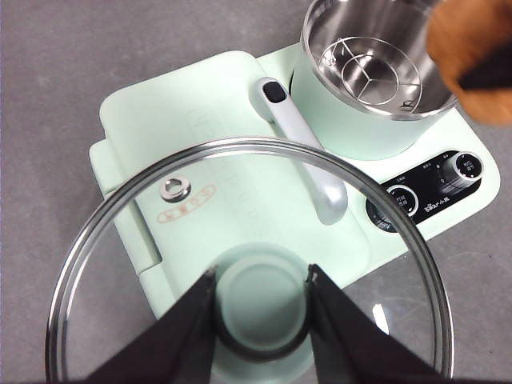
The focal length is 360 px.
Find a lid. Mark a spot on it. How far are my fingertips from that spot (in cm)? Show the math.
Where the fingertips would meet: pixel (264, 279), depth: about 12.3 cm
Lid: pixel (228, 204), depth: about 31.5 cm
Ahead = object depth - fingertip depth = 31.5 - 12.3 = 19.2 cm
Right of the fingertips: about -3.0 cm
Down from the fingertips: about -1.9 cm
Total distance = sqrt(ahead^2 + right^2 + down^2) = sqrt(19.2^2 + (-3.0)^2 + (-1.9)^2) = 19.5 cm
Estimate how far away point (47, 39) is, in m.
0.463
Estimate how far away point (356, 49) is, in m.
0.387
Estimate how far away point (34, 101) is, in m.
0.431
